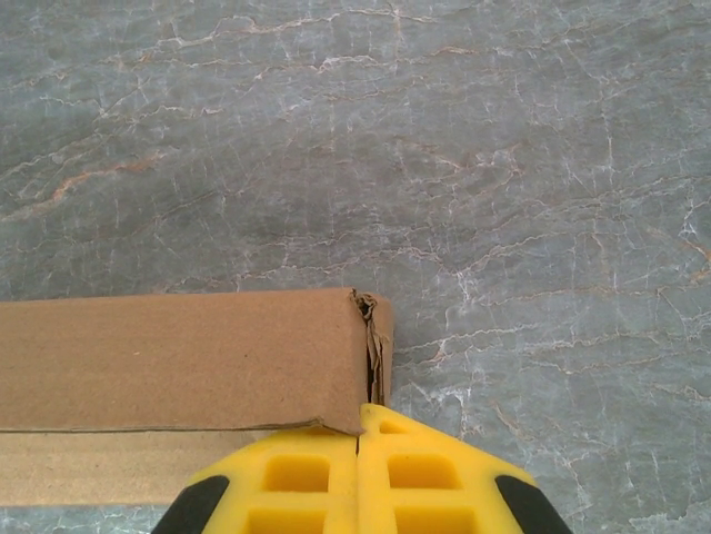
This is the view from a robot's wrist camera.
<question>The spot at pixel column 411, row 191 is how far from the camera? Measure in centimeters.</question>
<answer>29.1 cm.</answer>
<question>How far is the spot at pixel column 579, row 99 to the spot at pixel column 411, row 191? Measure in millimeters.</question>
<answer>130 mm.</answer>
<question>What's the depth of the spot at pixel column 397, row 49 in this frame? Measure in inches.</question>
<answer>12.3 in.</answer>
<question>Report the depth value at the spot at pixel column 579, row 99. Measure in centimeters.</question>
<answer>29.2 cm.</answer>
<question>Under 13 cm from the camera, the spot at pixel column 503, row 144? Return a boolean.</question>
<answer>False</answer>
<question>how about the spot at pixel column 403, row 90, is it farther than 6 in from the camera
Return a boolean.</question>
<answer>True</answer>
